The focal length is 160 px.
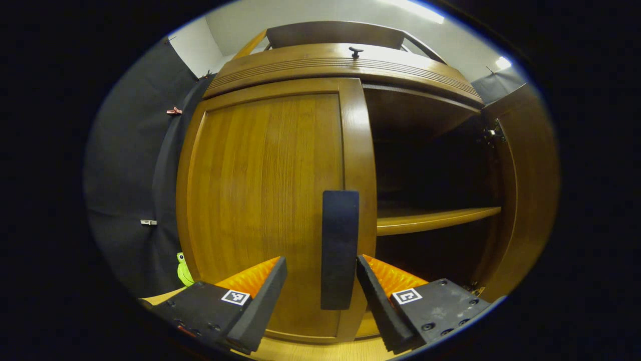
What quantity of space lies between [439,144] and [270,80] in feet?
1.534

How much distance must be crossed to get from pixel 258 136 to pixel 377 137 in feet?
1.232

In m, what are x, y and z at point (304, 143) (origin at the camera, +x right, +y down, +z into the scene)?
(-0.016, -0.052, 0.180)

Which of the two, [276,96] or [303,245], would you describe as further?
[276,96]

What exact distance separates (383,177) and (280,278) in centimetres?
48.0

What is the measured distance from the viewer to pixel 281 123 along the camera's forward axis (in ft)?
0.605

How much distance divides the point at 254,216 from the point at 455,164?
0.458 metres

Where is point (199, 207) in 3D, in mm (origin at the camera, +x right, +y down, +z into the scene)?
(-165, 38, 176)

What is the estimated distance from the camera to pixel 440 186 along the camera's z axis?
0.376 m

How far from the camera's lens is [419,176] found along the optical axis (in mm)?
486

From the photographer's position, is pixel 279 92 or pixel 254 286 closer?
pixel 254 286

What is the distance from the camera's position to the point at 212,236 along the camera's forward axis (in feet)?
0.561

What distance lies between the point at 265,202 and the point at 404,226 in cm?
16.1

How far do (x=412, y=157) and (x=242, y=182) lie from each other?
54.4cm

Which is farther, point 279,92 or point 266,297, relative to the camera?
point 279,92

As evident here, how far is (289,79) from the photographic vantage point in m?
0.195

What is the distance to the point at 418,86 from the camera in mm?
180

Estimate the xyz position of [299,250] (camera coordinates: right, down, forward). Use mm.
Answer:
(-22, 86, 165)

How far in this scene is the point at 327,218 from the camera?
0.427ft

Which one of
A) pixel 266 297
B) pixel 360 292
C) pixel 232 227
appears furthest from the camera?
pixel 232 227

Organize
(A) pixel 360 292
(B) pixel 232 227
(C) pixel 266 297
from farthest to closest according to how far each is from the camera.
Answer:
1. (B) pixel 232 227
2. (A) pixel 360 292
3. (C) pixel 266 297

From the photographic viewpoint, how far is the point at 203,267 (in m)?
0.165

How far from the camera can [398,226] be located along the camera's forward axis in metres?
0.157
